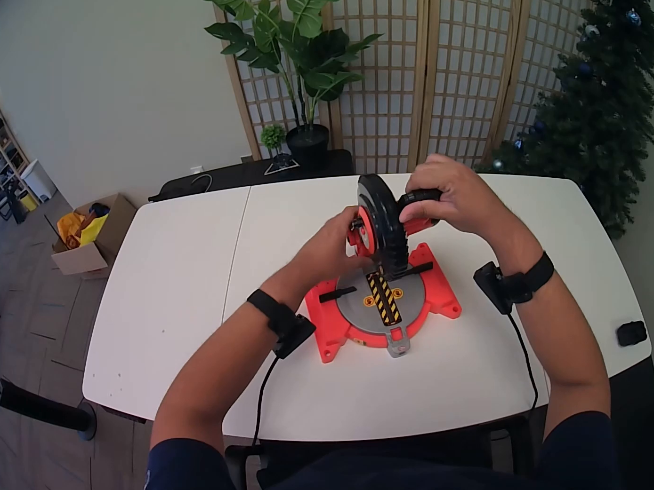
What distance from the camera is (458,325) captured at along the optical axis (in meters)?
0.47

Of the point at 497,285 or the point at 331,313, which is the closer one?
the point at 497,285

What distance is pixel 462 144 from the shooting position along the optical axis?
1284 mm

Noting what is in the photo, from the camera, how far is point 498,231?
0.27 metres

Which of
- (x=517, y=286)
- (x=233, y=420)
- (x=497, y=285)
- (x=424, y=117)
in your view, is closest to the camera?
(x=517, y=286)

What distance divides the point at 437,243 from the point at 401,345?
0.24m

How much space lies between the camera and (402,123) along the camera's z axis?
3.997 feet

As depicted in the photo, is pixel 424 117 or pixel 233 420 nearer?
pixel 233 420

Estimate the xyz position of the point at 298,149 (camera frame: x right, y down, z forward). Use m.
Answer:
(-0.123, -0.410, 1.183)

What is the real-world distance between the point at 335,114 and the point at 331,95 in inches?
6.30

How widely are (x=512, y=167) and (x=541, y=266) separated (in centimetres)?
97.5

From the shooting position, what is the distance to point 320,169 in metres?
1.25

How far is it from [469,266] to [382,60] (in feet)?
3.01

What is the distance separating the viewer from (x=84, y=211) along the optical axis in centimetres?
153.7

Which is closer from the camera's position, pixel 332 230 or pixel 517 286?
pixel 517 286

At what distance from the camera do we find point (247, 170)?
1.27 m

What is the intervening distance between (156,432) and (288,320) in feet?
0.73

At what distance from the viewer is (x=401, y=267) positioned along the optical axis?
33.2 centimetres

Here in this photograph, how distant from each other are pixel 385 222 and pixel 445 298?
232 millimetres

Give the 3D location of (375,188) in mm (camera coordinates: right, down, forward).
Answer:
(58, -68, 338)

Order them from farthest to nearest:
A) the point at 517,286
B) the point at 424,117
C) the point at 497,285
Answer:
the point at 424,117, the point at 497,285, the point at 517,286

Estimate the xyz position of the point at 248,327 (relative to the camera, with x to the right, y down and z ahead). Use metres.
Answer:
(-0.093, 0.096, 0.320)

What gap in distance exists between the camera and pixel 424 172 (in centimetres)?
29.2
